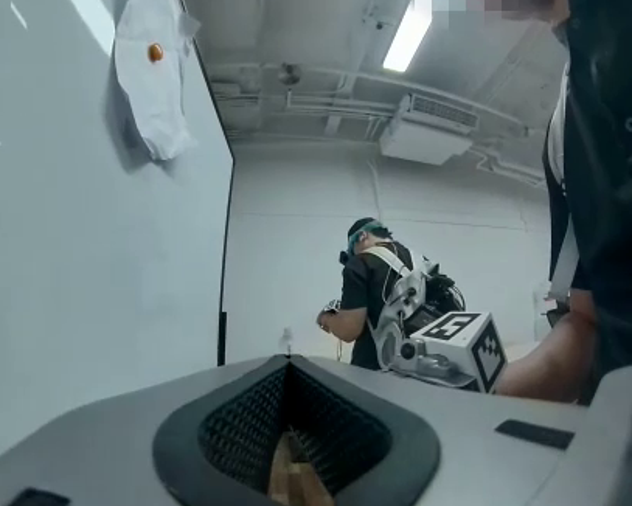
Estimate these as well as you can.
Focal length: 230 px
nearest to cam (the paper at (x=156, y=79)|the spot at pixel (x=303, y=281)): the paper at (x=156, y=79)
the spot at pixel (x=316, y=33) z-depth: 4.8 ft
depth difference (the spot at pixel (x=479, y=132) farther than the spot at pixel (x=329, y=393)): 8.6 ft
lens-to-spot at pixel (x=396, y=218) distance: 8.8 ft
